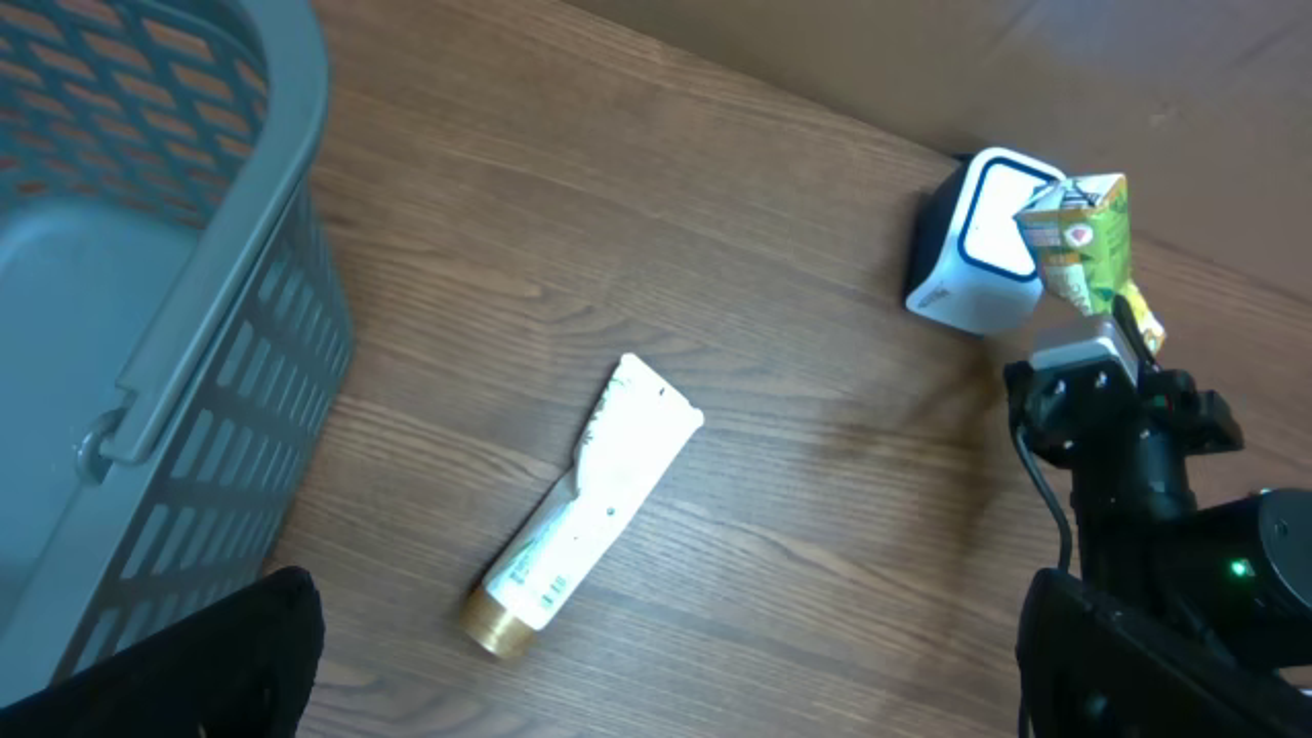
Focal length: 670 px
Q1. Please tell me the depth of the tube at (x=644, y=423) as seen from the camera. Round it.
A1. 0.46m

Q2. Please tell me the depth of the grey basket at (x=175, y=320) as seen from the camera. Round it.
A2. 0.19m

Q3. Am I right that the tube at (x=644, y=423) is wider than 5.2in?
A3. no

